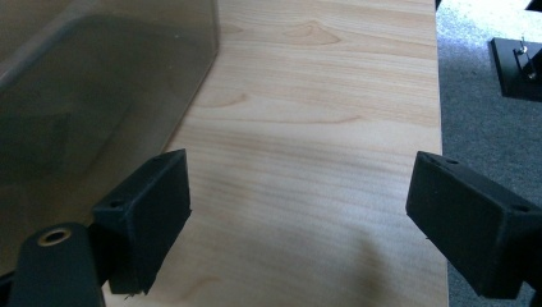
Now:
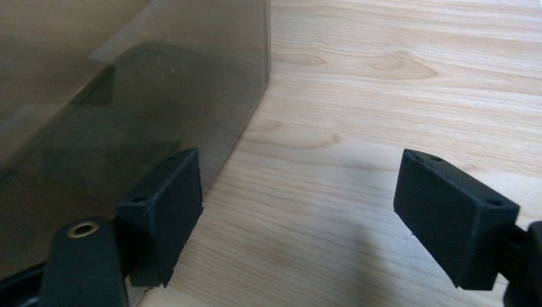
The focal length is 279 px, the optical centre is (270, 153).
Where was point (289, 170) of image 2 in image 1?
[199, 126]
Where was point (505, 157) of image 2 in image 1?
[386, 108]
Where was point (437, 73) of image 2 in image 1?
[340, 39]
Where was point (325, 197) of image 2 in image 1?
[230, 148]
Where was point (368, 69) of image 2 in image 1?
[280, 37]
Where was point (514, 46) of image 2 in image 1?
[405, 17]
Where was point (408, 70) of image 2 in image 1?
[315, 37]
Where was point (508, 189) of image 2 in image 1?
[384, 133]
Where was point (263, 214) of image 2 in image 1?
hidden
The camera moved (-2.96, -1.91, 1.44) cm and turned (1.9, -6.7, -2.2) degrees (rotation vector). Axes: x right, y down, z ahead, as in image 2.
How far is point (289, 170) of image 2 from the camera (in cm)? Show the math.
Match in image 1: (199, 126)
Lens distortion: small
Corrected for the turn = (199, 126) rotated by (-1.9, 6.7, 2.2) degrees = (234, 134)
Shift in x = 234 - 289 = -55 px
Pixels from centre = 234 - 270 = -36 px
Depth = (focal length * move right - pixels from centre * move ahead) / shift = (279 * (-2.96) - (-36) * 1.44) / (-55) = (-825.84 - (-51.84)) / (-55) = -774 / (-55) = 14.1 cm
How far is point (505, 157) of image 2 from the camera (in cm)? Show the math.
Match in image 1: (386, 108)
Lens distortion: small
Corrected for the turn = (386, 108) rotated by (-1.9, 6.7, 2.2) degrees = (427, 120)
Shift in x = 427 - 505 = -78 px
Pixels from centre = 427 - 270 = 157 px
Depth = (focal length * move right - pixels from centre * move ahead) / shift = (279 * (-2.96) - 157 * 1.44) / (-78) = (-825.84 - 226.08) / (-78) = -1051.92 / (-78) = 13.5 cm
